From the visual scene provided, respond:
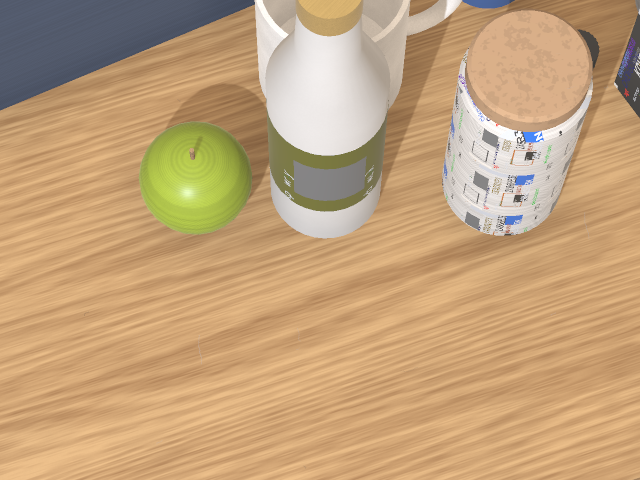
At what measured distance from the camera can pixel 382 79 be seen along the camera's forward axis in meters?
0.92

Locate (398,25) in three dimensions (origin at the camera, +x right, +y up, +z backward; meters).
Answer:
(0.040, 0.109, -0.983)

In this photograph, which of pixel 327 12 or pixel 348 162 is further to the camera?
pixel 348 162

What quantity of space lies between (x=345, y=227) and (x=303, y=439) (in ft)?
0.38

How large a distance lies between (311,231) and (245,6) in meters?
0.14

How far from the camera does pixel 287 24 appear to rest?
3.575 feet

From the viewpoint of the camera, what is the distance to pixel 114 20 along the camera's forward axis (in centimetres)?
104.1

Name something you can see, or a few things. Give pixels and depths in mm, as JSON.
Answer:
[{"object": "jar", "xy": [516, 120], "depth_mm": 910}]

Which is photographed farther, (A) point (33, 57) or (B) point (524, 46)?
(A) point (33, 57)

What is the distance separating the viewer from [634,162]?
3.497 feet

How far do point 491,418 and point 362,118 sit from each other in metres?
0.19

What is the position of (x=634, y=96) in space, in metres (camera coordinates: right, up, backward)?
(0.172, 0.079, -1.064)

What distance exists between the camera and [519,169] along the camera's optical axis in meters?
0.96

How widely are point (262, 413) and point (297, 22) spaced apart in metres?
0.24

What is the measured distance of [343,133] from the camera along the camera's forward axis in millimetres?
920

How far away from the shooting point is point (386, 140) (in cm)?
107.0

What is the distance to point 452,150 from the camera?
994 mm
